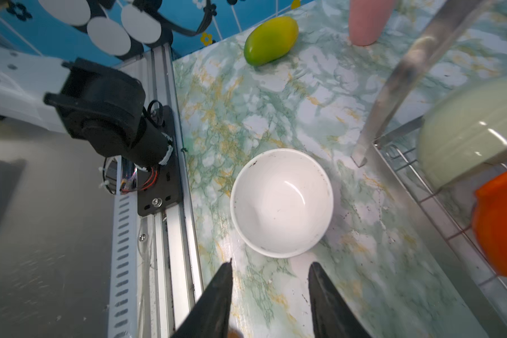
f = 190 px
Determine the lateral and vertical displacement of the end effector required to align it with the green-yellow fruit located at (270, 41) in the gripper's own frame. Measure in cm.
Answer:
Right by 0.7 cm, up by 12.5 cm.
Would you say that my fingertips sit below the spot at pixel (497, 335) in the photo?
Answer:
No.
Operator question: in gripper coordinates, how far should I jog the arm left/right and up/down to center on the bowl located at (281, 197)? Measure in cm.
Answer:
Right by 2.2 cm, down by 6.4 cm.
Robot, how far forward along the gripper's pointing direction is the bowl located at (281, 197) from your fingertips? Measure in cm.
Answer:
15.0 cm.
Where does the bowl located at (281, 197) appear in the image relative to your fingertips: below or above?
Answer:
Above.
